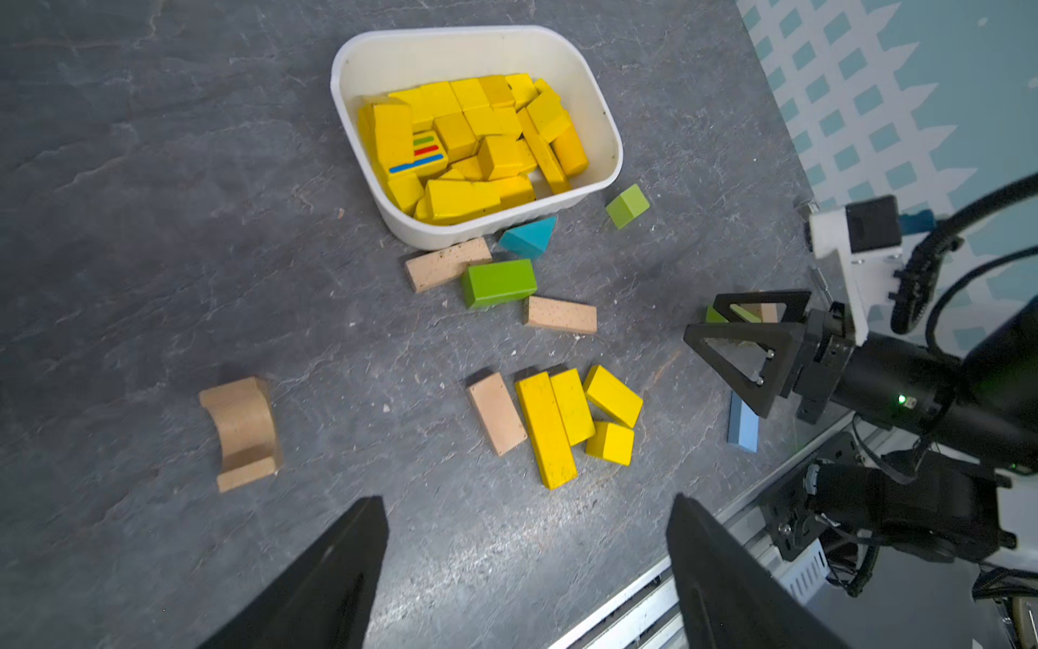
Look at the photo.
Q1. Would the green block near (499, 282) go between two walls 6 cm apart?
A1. yes

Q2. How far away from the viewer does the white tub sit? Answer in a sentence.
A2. Relative to the camera, the white tub sits at a depth of 30 cm.

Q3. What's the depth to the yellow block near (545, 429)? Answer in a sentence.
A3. The yellow block near (545, 429) has a depth from the camera of 32 cm.

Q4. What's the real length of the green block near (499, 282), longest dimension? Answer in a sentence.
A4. The overall length of the green block near (499, 282) works out to 6 cm.

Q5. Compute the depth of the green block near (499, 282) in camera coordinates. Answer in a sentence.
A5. The camera sees the green block near (499, 282) at a depth of 31 cm.

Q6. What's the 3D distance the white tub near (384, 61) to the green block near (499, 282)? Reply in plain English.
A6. Straight-line distance, the white tub near (384, 61) to the green block near (499, 282): 19 cm.

